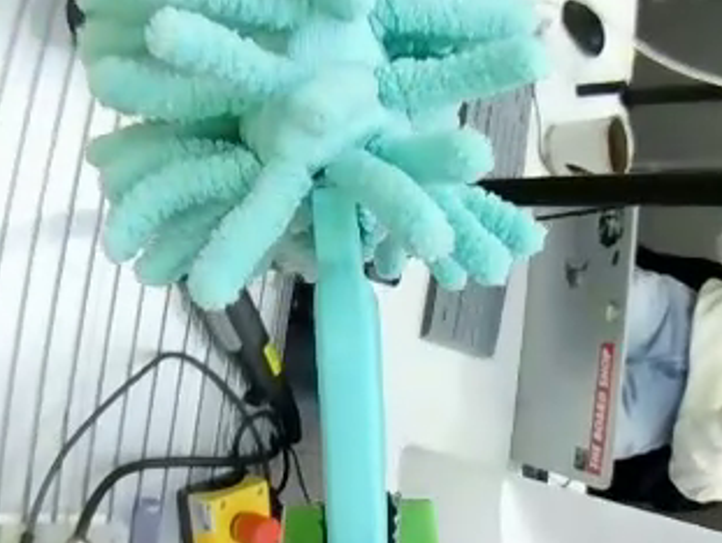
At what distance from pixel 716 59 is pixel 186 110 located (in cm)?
257.7

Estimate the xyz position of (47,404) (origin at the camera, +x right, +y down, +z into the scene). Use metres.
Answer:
(-0.273, 0.114, 0.695)

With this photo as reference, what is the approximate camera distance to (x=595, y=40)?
1.226 meters

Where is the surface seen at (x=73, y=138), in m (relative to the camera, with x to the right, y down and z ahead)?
(-0.256, -0.122, 0.719)

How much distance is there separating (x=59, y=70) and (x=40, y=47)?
0.090 feet

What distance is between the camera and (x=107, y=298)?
74.7cm

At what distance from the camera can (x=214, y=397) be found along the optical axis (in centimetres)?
83.7

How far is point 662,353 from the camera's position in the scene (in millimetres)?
1466

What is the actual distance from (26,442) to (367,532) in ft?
2.076

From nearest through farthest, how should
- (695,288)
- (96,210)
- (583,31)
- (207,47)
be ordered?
1. (207,47)
2. (96,210)
3. (583,31)
4. (695,288)

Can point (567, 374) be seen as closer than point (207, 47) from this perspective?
No

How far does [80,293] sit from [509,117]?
1.935 ft

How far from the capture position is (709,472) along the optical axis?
148.8 cm

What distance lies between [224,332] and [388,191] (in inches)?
28.13

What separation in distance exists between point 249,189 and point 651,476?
5.323ft

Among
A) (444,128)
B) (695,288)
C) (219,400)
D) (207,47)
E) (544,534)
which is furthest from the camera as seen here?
(695,288)

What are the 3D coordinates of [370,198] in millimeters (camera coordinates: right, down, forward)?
(1, -11, 127)

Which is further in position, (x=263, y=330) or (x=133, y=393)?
(x=263, y=330)

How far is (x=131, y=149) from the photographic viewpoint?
5.45 inches

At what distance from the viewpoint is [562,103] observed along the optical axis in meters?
1.160

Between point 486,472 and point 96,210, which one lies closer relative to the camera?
point 486,472

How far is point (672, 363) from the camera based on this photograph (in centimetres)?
148.2

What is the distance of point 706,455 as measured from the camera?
4.857 feet
